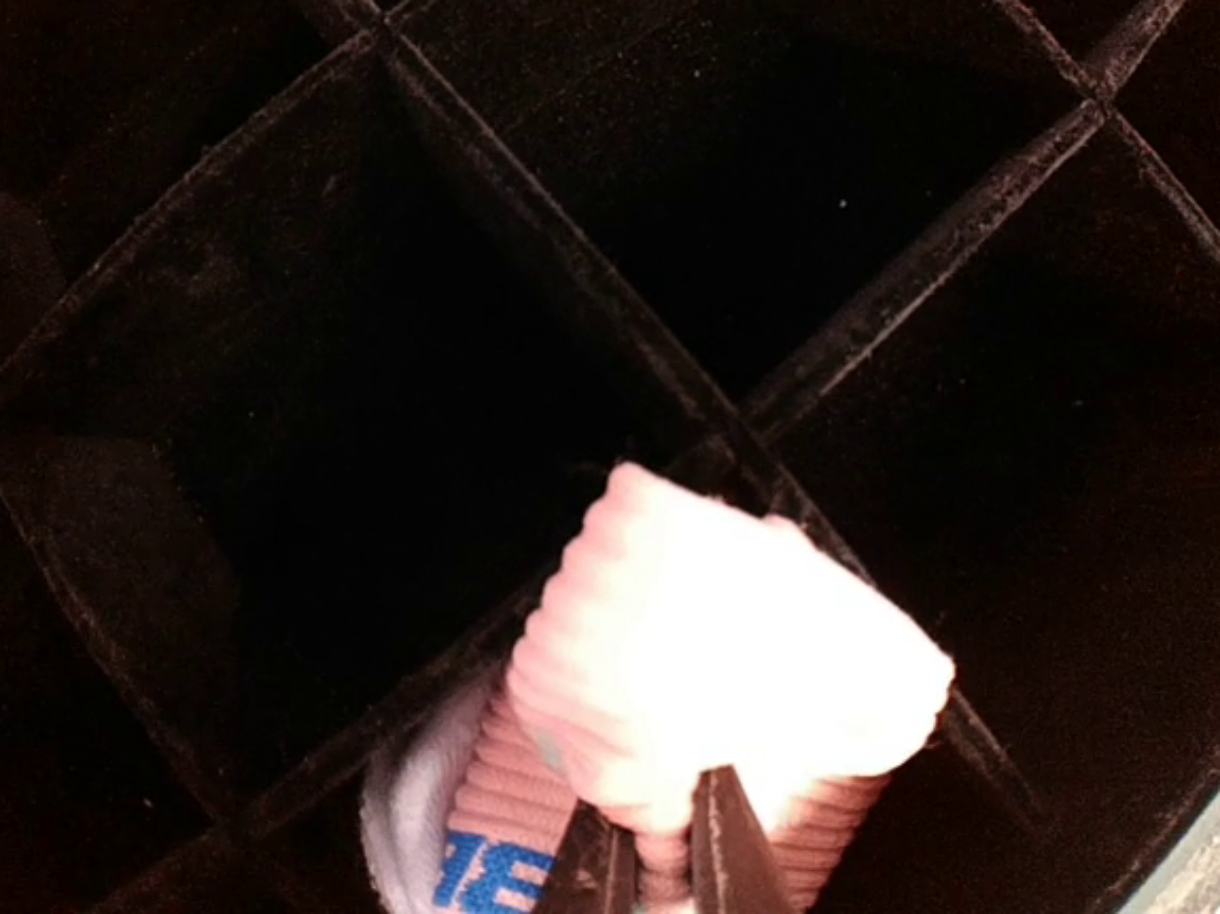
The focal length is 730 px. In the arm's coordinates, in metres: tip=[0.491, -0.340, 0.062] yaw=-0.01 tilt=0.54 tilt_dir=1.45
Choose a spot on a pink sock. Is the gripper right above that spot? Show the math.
Pink sock: pixel (718, 683)
Going straight down, the gripper lands at: (662, 787)
Error right in the image ≈ 0.005 m
Error up in the image ≈ 0.021 m
Image right, in the arm's axes = (cos(yaw), sin(yaw)) = (cos(-0.01), sin(-0.01)) = (1.000, -0.010)
Image up, in the arm's axes = (-sin(yaw), cos(yaw)) = (0.010, 1.000)
Move = error right × image right + error up × image up = 0.005 × (1.000, -0.010) + 0.021 × (0.010, 1.000) = (0.005, 0.021) m
Target = tip + move = (0.491, -0.340) + (0.005, 0.021) = (0.496, -0.319) m
Distance to move = √(0.005² + 0.021²) = 0.022 m
Lined up (within 0.02 m)? 0.022 ≥ 0.02, so no
